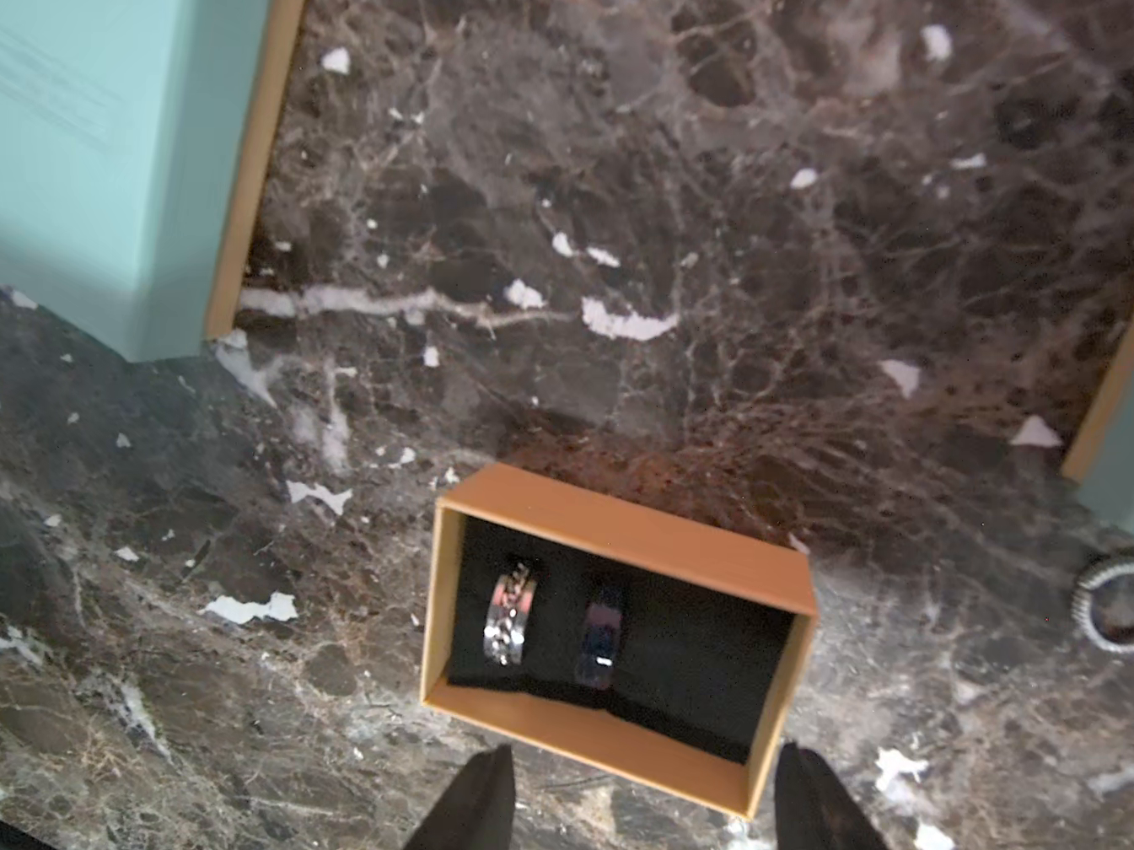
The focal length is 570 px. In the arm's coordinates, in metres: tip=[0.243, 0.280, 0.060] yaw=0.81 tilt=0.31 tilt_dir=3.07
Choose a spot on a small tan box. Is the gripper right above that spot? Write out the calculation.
Small tan box: pixel (727, 562)
Spot straight below the gripper: (671, 665)
Offset right in the image ≈ 0.012 m
Offset up in the image ≈ 0.027 m
Image right, in the arm's axes = (cos(yaw), sin(yaw)) = (cos(0.81), sin(0.81)) = (0.689, 0.724)
Image up, in the arm's axes = (-sin(yaw), cos(yaw)) = (-0.724, 0.689)
Move = offset right × image right + offset up × image up = 0.012 × (0.689, 0.724) + 0.027 × (-0.724, 0.689) = (-0.011, 0.027) m
New position = tip + move = (0.243, 0.280) + (-0.011, 0.027) = (0.232, 0.307) m
Length of the move = √((-0.011)² + 0.027²) = 0.029 m
Lined up (within 0.02 m)? 0.029 ≥ 0.02, so no
